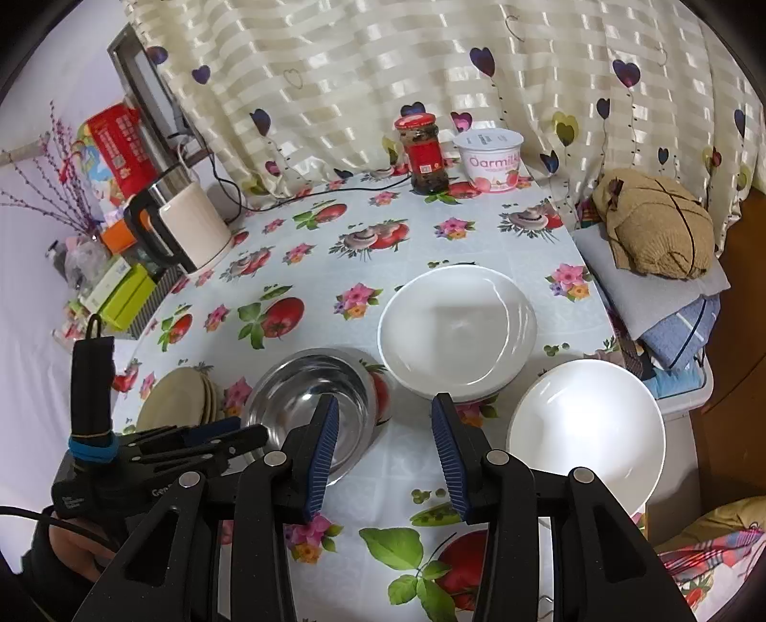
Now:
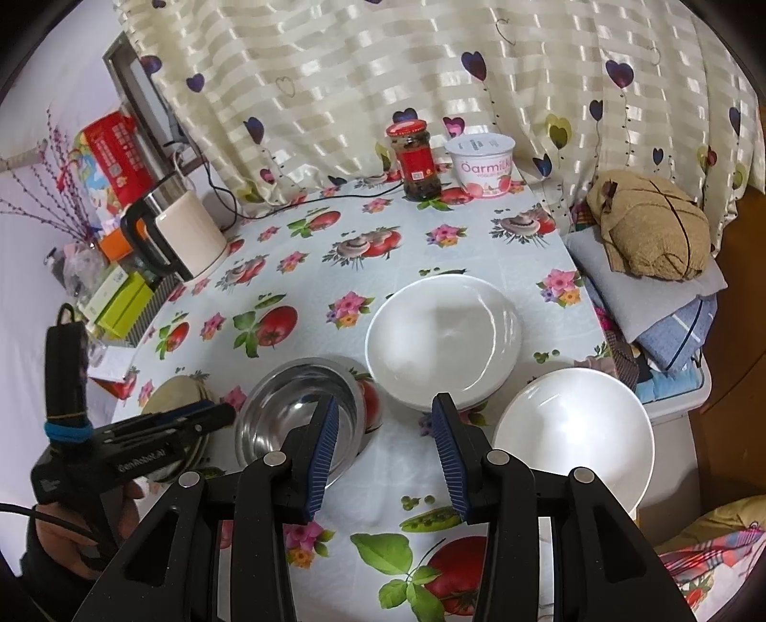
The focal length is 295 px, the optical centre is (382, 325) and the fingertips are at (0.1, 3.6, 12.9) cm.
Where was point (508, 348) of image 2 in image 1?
[522, 339]
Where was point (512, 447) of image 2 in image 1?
[522, 441]
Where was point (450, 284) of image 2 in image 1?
[462, 275]
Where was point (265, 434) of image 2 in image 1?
[272, 426]
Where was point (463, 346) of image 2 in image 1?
[476, 337]
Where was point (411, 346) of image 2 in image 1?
[424, 336]
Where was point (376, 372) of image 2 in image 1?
[389, 362]
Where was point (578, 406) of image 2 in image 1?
[590, 399]
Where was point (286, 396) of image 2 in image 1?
[293, 388]
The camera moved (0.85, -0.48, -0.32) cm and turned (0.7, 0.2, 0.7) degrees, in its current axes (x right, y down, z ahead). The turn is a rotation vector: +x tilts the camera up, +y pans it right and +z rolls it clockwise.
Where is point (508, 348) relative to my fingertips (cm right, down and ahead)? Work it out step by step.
In image 1: (522, 339)
Lens distortion: too large to triangulate
Estimated depth: about 18.0 cm
Right of the camera: about 8.3 cm
Down from the camera: about 1.5 cm
From the fingertips = (right, down, depth) - fingertips = (8.3, 1.5, 18.0) - (0.1, 3.6, 12.9) = (8.2, -2.1, 5.1) cm
Would the fingertips close on that exact spot? no
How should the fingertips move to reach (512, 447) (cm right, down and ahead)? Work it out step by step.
In image 1: (522, 441)
Lens distortion: too large to triangulate
Estimated depth: about 15.8 cm
Right of the camera: about 8.1 cm
Down from the camera: about 7.5 cm
From the fingertips = (right, down, depth) - fingertips = (8.1, 7.5, 15.8) - (0.1, 3.6, 12.9) = (8.0, 3.9, 2.9) cm
Would the fingertips close on that exact spot? no
